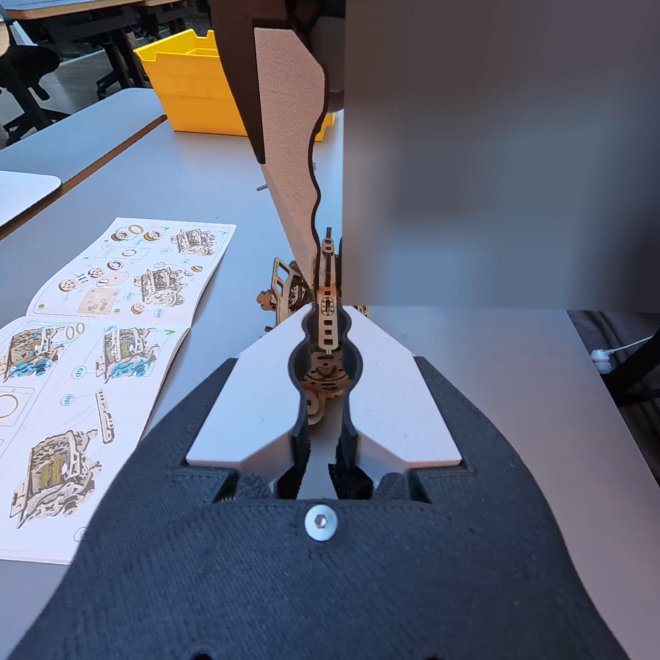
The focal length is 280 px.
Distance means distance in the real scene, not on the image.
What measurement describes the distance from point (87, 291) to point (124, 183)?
217 mm

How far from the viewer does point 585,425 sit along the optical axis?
0.193 metres

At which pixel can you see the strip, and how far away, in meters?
[328,321], 0.141 meters

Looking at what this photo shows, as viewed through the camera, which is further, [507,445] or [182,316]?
[182,316]

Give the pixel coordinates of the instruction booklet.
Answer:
(118, 285)

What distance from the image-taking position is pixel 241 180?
391 mm

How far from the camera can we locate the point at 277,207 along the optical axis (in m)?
0.130

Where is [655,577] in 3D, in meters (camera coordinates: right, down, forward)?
(0.171, 0.130, 0.145)

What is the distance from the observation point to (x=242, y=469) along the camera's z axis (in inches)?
2.49

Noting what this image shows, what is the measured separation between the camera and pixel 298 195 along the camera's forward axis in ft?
0.403

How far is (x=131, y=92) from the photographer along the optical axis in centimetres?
61.4

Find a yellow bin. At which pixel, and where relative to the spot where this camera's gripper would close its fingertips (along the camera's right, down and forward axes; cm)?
[193, 82], offset (-20.8, -36.2, 26.9)

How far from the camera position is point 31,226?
31.0 cm

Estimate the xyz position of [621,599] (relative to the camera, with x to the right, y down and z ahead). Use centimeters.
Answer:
(14.7, 13.6, 14.0)

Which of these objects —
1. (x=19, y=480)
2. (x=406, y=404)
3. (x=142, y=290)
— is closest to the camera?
(x=406, y=404)

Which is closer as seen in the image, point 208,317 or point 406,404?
point 406,404

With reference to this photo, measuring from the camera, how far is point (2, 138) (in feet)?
7.118

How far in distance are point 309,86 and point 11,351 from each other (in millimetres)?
275

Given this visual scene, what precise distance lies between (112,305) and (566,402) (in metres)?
0.373

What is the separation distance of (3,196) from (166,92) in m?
0.272
